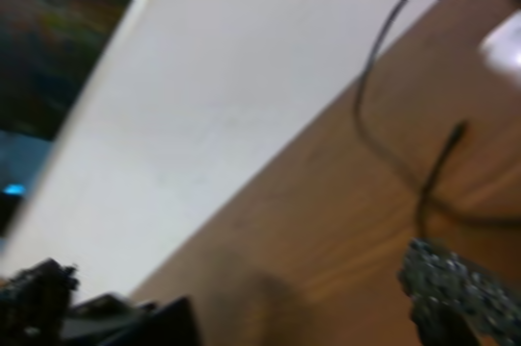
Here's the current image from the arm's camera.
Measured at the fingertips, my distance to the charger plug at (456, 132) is 33 centimeters.
